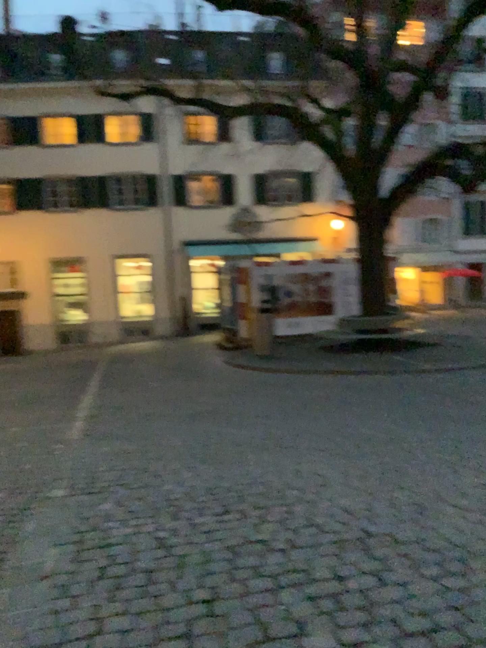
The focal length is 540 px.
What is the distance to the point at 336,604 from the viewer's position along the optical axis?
238 cm

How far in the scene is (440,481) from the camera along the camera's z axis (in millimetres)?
3877

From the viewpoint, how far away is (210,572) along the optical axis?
273 centimetres

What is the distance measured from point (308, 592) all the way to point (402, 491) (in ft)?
4.77

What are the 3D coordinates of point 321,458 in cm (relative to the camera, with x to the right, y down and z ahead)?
(66, 118, 452)

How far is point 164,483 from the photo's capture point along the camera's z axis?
13.4 feet

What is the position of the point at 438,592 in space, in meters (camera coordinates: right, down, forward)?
(0.89, 1.25, 2.45)

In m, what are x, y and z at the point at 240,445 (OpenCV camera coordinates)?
(-0.01, 1.18, 4.97)

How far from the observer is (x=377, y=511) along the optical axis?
11.1 feet

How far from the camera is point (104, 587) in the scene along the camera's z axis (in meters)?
2.65

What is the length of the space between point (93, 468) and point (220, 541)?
185 cm

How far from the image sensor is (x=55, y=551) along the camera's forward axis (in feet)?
10.0

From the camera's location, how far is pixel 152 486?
4.05m

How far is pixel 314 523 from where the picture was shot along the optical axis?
3238mm
